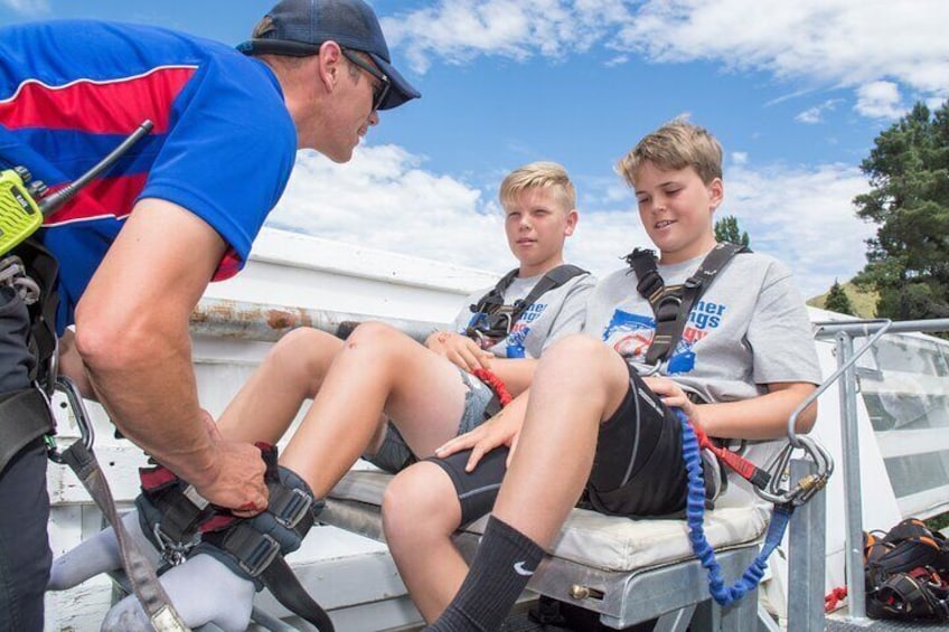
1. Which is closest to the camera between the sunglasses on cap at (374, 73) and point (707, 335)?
sunglasses on cap at (374, 73)
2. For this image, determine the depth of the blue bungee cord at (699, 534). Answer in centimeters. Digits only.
173
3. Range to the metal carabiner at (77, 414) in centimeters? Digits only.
155
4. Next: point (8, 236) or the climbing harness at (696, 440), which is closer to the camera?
point (8, 236)
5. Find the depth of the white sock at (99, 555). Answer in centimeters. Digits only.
177
